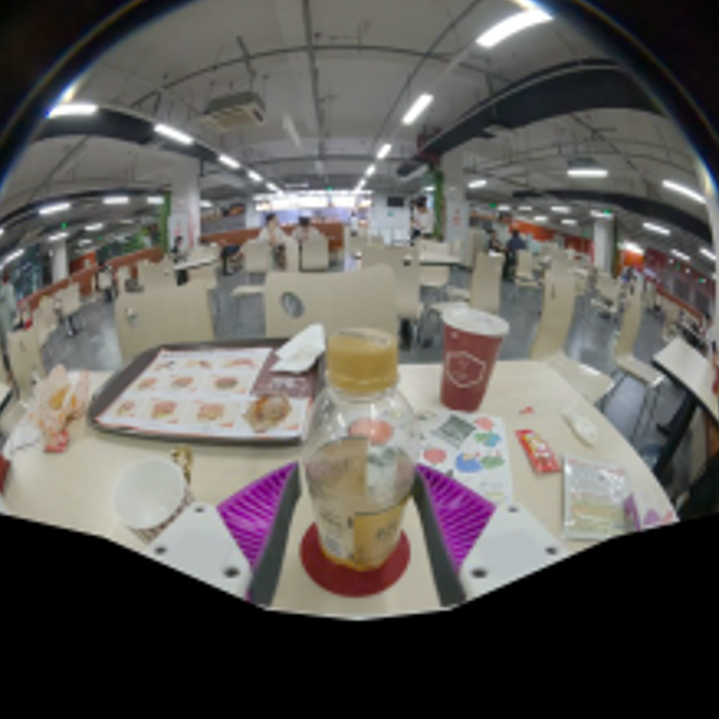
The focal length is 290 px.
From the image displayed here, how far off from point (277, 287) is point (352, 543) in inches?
25.01

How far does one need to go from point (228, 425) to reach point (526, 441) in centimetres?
38.1

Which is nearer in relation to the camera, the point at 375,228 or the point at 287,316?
the point at 287,316

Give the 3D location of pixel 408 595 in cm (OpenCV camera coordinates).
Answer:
(3.7, 17.9, 15.7)

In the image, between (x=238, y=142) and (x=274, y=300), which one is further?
(x=238, y=142)

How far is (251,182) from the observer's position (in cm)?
608.7

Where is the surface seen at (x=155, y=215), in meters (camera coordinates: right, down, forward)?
(-4.999, -3.547, 4.961)

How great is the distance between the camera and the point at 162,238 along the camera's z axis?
5095 mm

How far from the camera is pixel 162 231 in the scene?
5037 mm

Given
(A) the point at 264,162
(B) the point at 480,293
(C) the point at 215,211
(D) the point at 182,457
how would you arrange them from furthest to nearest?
(C) the point at 215,211, (A) the point at 264,162, (B) the point at 480,293, (D) the point at 182,457

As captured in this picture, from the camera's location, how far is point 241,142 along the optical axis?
440.0cm

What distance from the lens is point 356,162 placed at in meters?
6.219

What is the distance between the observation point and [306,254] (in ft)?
12.000

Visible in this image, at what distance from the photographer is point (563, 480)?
244mm

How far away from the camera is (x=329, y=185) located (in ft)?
21.686

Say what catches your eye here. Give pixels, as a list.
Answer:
- clear bottle [359, 487]

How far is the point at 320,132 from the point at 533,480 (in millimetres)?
6564

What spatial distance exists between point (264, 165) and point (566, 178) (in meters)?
7.481
